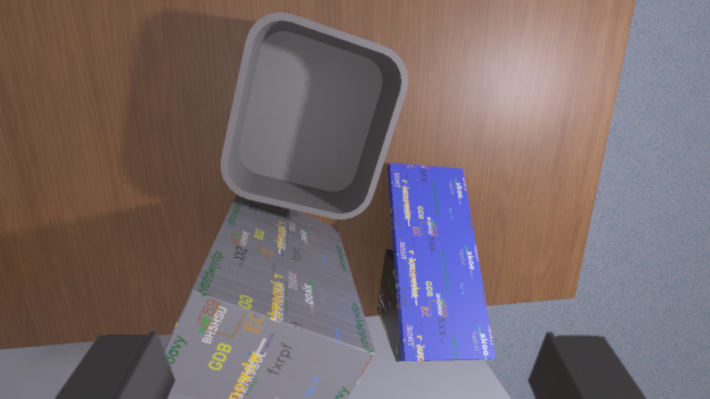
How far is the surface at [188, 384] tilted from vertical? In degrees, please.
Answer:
90 degrees.
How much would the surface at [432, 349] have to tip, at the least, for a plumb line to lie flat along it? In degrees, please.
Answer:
47 degrees.
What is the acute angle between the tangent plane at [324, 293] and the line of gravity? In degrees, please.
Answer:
0 degrees.
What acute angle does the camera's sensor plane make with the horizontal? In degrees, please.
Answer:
20 degrees.
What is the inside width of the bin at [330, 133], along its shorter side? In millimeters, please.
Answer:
118 mm.
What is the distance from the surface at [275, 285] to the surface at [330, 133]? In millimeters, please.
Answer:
184 mm.
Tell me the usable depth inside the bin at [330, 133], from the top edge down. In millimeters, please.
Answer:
68 mm.
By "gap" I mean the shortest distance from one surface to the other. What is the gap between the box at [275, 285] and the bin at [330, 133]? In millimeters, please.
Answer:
14 mm.
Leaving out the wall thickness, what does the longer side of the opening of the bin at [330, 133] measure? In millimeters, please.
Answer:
136 mm.
